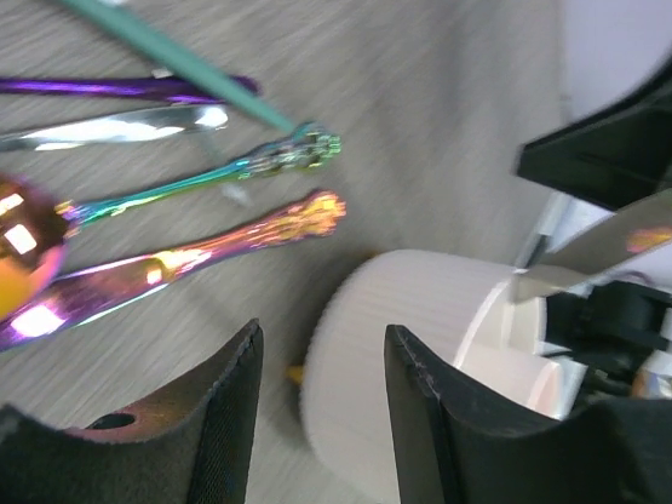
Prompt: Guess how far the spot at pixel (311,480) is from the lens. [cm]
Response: 30.3 centimetres from the camera.

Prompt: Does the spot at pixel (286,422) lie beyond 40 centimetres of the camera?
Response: no

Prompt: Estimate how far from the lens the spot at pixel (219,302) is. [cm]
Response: 21.7 centimetres from the camera.

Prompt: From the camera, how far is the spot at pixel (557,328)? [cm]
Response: The spot at pixel (557,328) sits about 50.8 centimetres away.

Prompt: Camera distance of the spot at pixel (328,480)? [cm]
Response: Maybe 31.8 centimetres.

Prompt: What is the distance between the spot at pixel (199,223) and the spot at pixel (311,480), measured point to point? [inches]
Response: It's about 7.6 inches.

